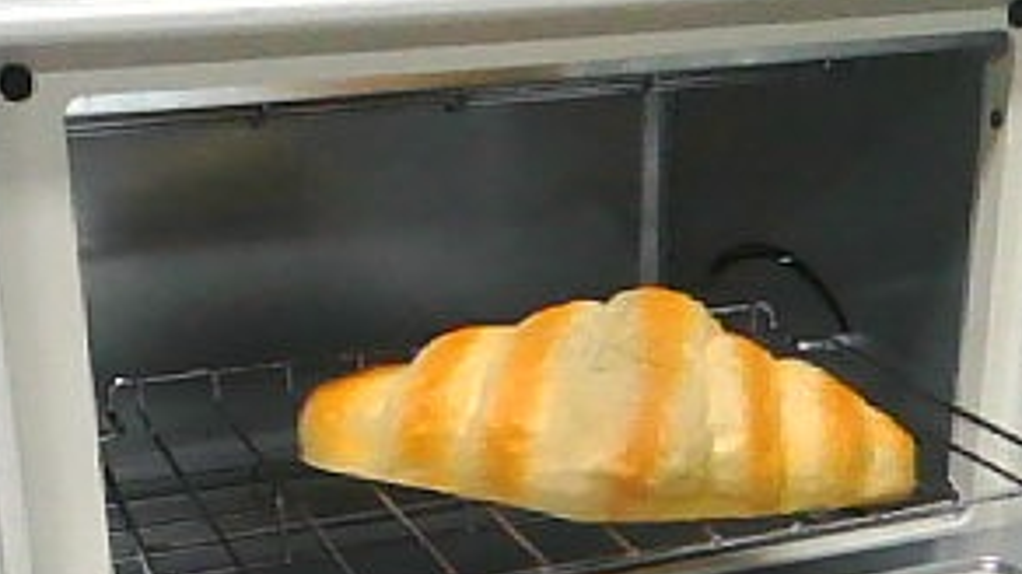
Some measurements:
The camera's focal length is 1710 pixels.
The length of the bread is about 143 millimeters.
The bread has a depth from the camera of 410 millimeters.
